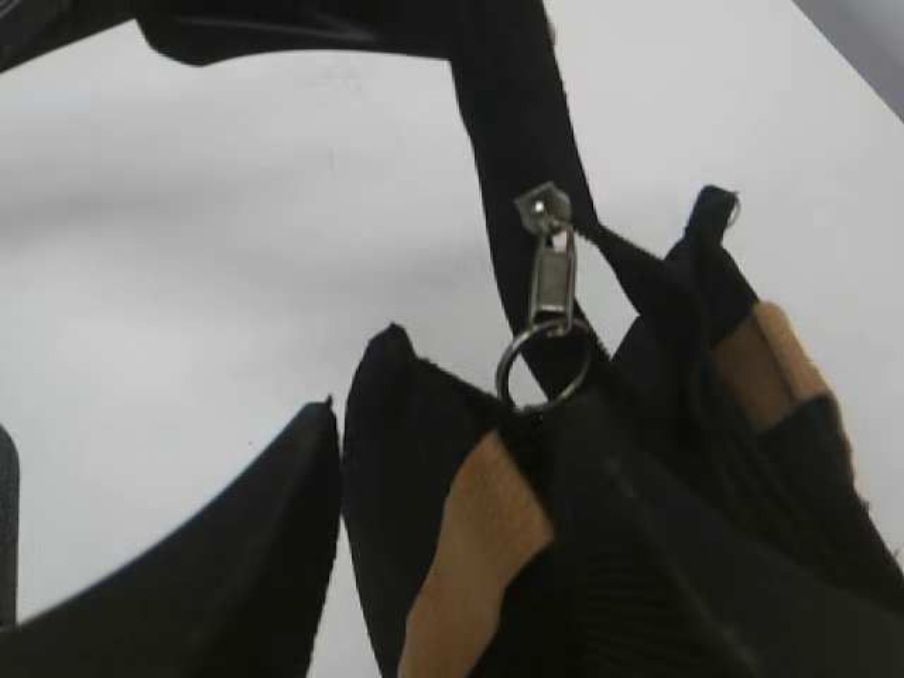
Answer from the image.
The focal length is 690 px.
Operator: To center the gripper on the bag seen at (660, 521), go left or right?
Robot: right
